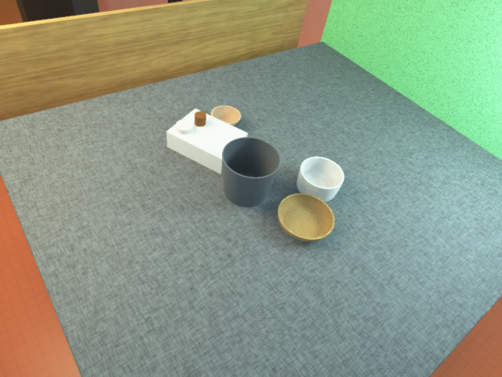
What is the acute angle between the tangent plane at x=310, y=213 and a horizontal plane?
1°.

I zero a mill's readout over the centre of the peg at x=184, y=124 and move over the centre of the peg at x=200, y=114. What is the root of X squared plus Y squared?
2 inches.

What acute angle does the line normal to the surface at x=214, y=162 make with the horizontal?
0°.

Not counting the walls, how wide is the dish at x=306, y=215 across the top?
5 inches.

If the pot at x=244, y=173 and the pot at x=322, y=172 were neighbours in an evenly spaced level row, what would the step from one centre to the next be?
8 inches.

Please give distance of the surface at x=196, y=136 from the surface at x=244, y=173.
6 inches.

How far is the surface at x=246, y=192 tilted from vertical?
6°.

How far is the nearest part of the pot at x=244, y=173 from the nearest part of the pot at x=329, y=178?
3 inches.

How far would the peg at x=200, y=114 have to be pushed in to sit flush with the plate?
1 inch.

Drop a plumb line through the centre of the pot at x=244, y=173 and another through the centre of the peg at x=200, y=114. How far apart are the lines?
9 inches.

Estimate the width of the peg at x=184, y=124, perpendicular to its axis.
2 inches.

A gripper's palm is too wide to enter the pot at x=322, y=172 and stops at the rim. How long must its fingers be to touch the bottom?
2 inches.

